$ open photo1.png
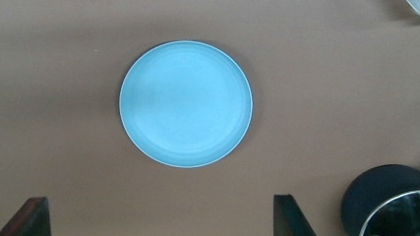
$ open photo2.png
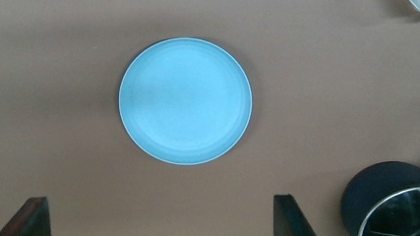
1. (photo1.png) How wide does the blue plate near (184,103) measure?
approx. 204 mm
